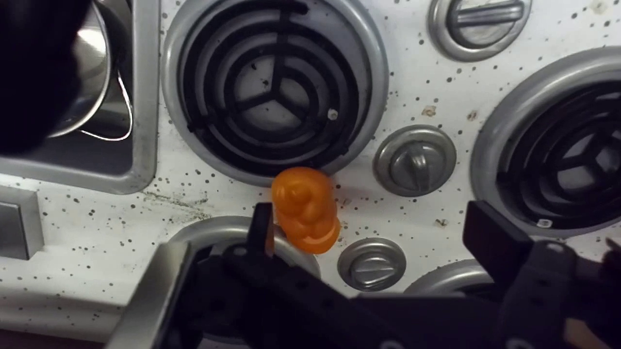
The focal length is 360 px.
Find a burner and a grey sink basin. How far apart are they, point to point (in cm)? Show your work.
Burner: at (274, 125), depth ~ 23.2 cm
Grey sink basin: at (78, 160), depth ~ 24.7 cm
Gap in the image plane ~ 13.9 cm
Depth gap = 24.7 - 23.2 = 1.5 cm
Total distance = sqrt(gap in the image plane**2 + depth gap**2) = sqrt(13.9**2 + 1.5**2) = 14.0 cm
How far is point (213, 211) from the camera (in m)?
0.268
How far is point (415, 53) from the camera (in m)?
0.211
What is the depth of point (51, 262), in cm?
29.0
